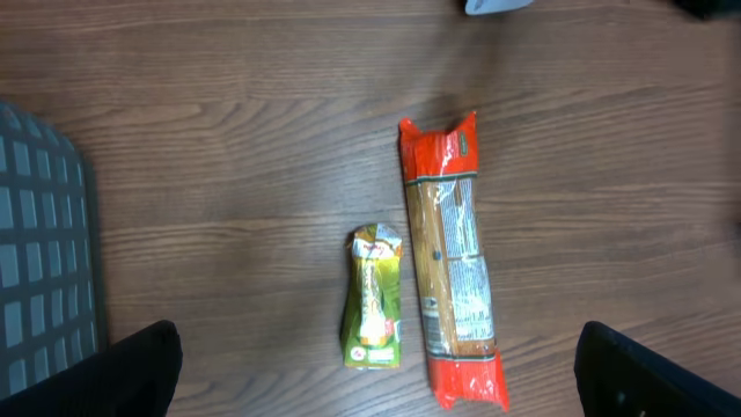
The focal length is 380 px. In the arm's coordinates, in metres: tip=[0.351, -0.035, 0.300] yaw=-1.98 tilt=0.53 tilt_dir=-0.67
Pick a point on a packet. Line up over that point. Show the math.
Packet: at (438, 152)
Spot straight below the gripper: (328, 257)
Offset right in the picture ≈ 0.104 m
Offset up in the picture ≈ 0.106 m
Picture right, in the arm's axes = (cos(yaw), sin(yaw)) = (cos(-1.98), sin(-1.98)) = (-0.398, -0.917)
Picture up, in the arm's axes = (-sin(yaw), cos(yaw)) = (0.917, -0.398)
Move = offset right × picture right + offset up × picture up = 0.104 × (-0.398, -0.917) + 0.106 × (0.917, -0.398) = (0.056, -0.138) m
Target = tip + move = (0.351, -0.035) + (0.056, -0.138) = (0.407, -0.173) m
Distance to move = √(0.056² + (-0.138)²) = 0.149 m
Lined up to begin with (within 0.02 m)? 0.149 ≥ 0.02, so no
